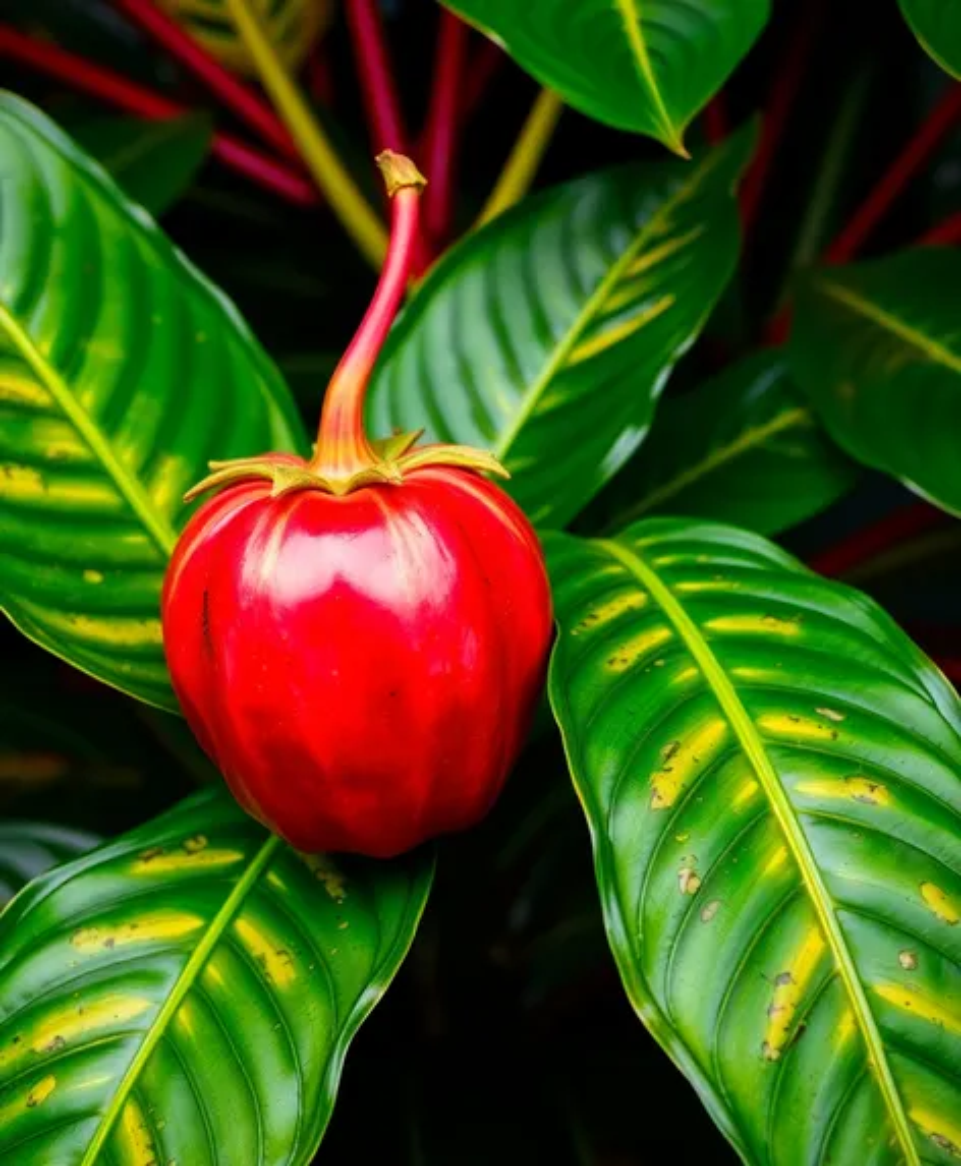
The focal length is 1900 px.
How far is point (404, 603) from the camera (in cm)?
28.5
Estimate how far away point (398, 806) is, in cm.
30.2
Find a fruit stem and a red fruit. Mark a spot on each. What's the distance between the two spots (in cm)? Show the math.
Fruit stem: at (371, 330), depth: about 31.7 cm
Red fruit: at (359, 621), depth: about 28.5 cm
Difference in the image plane: about 4.8 cm
Depth difference = 31.7 - 28.5 = 3.2 cm
Distance = sqrt(difference in the image plane^2 + depth difference^2) = sqrt(4.8^2 + 3.2^2) = 5.8 cm
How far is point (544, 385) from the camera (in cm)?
37.9
